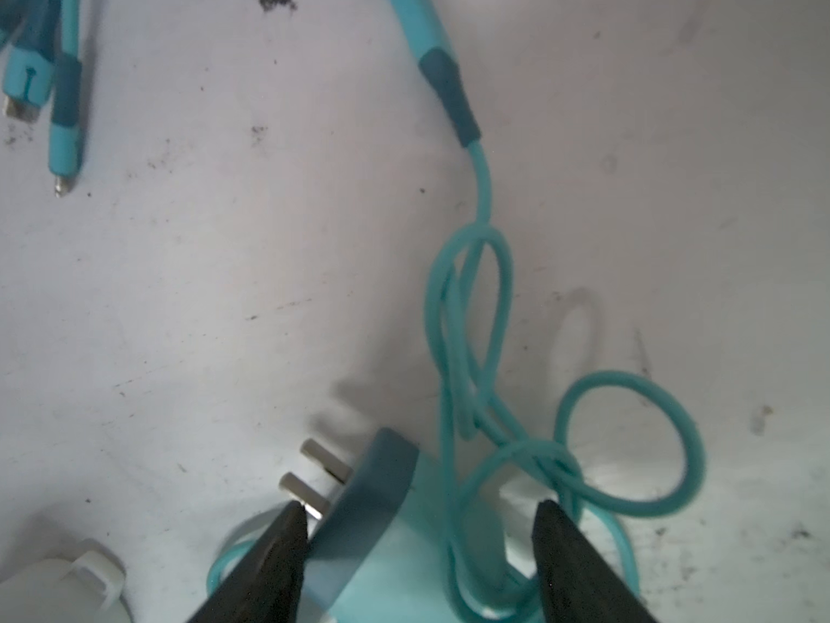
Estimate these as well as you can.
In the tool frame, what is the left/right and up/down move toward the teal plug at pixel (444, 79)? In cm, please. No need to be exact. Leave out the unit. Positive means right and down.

(1, -9)

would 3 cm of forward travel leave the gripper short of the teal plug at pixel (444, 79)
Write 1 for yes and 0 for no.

1

